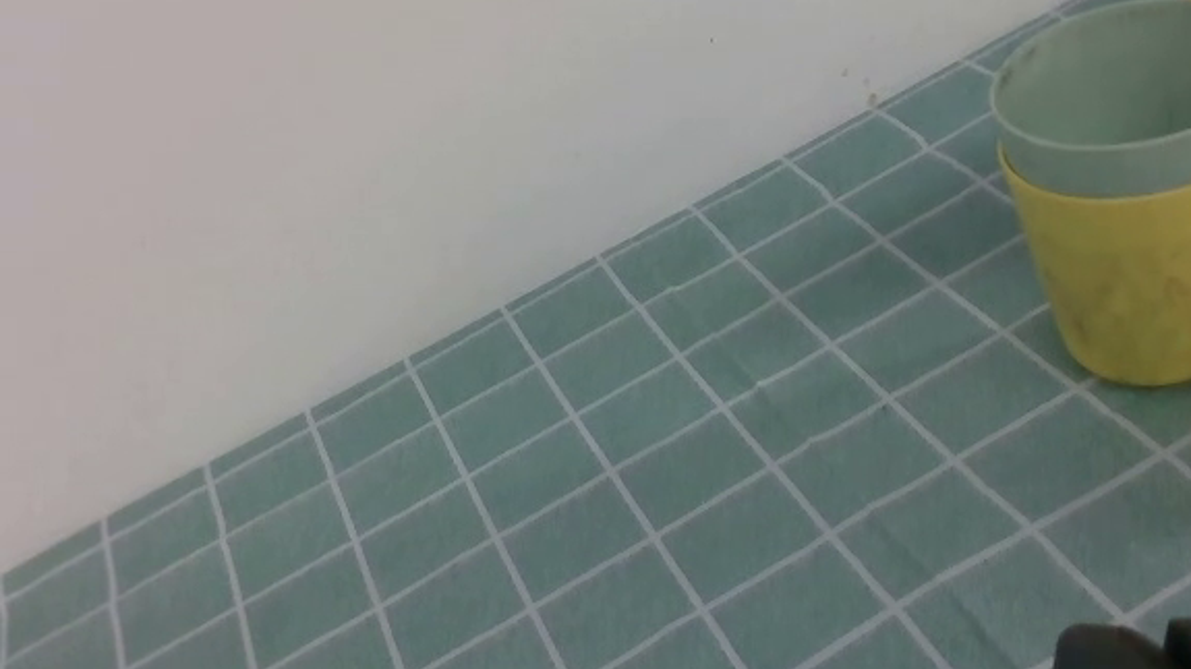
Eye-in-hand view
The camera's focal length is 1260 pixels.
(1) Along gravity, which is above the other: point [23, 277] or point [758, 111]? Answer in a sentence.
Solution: The one that's higher is point [23, 277].
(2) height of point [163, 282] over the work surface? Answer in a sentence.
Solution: Point [163, 282] is 8.8 centimetres above the work surface.
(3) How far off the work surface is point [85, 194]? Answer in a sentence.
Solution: Point [85, 194] is 13.6 centimetres above the work surface.
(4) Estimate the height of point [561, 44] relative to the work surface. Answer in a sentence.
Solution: Point [561, 44] is 10.3 centimetres above the work surface.
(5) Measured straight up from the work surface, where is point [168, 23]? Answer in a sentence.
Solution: Relative to the work surface, the height of point [168, 23] is 17.9 centimetres.
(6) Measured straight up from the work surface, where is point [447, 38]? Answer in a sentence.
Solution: Relative to the work surface, the height of point [447, 38] is 12.7 centimetres.
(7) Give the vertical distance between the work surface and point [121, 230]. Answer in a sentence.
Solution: Relative to the work surface, the height of point [121, 230] is 11.6 centimetres.
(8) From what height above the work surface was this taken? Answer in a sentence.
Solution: The lens's height over the work surface is 31.0 centimetres.
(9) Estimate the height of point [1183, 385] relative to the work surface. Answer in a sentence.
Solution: Point [1183, 385] is 0.0 centimetres above the work surface.
